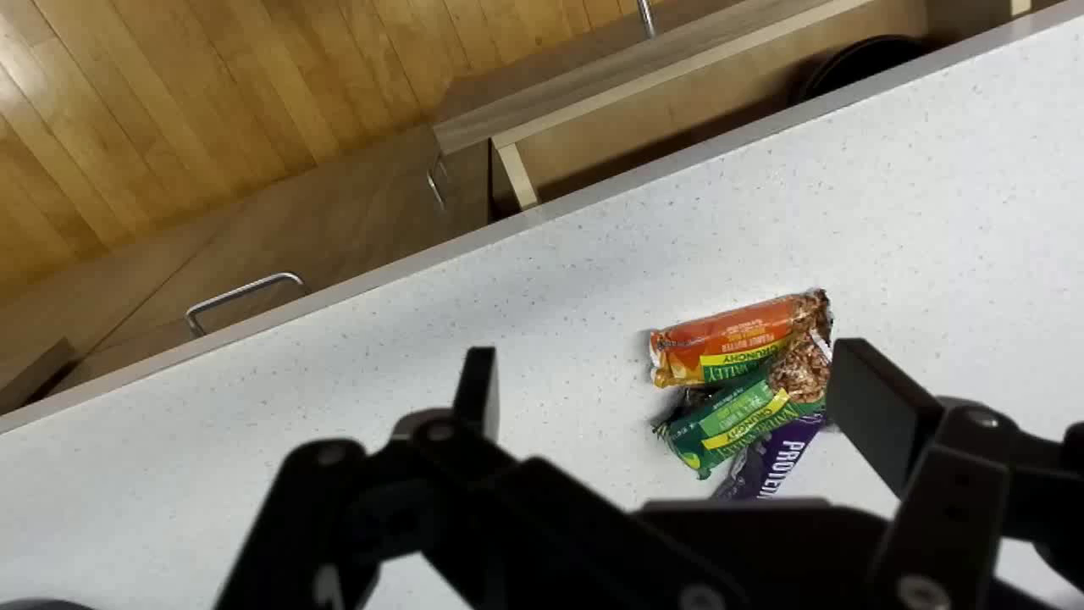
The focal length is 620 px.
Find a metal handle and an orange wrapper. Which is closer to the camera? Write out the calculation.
Metal handle: pixel (284, 276), depth ≈ 51.1 cm
Orange wrapper: pixel (713, 348), depth ≈ 40.8 cm
Comparison: 40.8 < 51.1
Closer to the camera: orange wrapper
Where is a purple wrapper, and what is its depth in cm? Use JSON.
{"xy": [762, 467], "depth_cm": 45.2}
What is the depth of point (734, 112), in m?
0.52
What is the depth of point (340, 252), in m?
0.60
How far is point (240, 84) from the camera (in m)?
1.12
